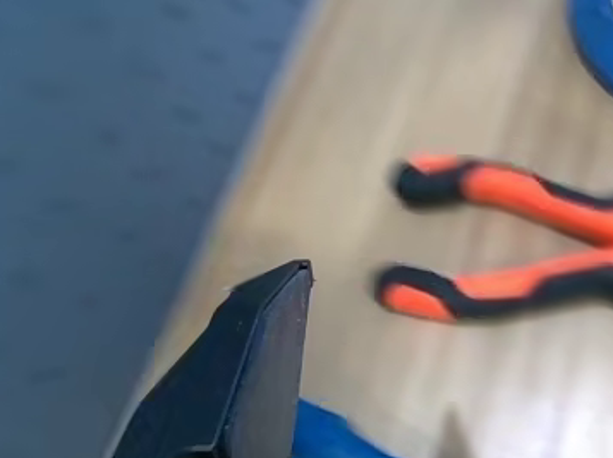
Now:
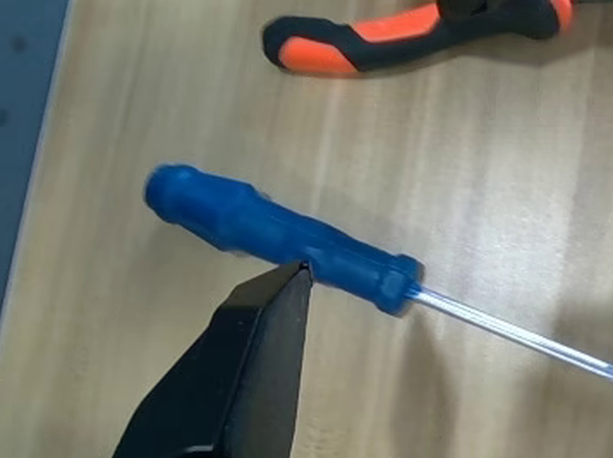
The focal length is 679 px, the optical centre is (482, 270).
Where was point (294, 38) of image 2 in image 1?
[400, 284]
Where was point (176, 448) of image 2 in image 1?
on the gripper
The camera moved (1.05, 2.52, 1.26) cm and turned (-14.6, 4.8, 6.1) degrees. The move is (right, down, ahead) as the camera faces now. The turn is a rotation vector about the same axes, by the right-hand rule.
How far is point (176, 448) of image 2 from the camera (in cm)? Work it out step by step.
Same point in image 1: it moves with the camera, so can't triangulate
Depth by eye ≈ 7.6 cm
